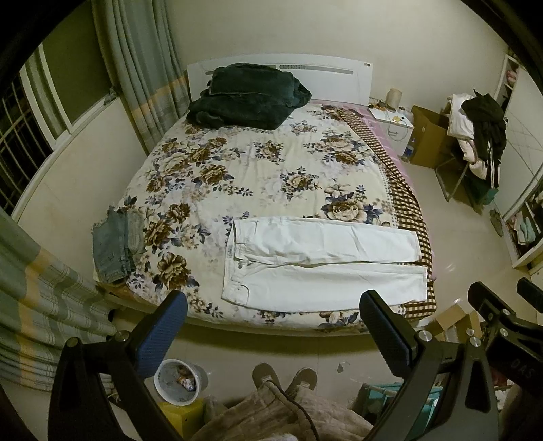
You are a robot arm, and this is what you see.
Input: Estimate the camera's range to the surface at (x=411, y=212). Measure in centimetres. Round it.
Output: 88
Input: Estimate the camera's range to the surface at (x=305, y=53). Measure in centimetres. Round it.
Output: 141
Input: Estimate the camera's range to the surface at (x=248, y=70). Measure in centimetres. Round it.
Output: 133
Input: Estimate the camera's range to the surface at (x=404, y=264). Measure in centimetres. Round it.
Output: 76
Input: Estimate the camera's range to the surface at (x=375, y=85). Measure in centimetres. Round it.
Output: 161
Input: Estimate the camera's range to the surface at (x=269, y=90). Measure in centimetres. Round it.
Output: 138
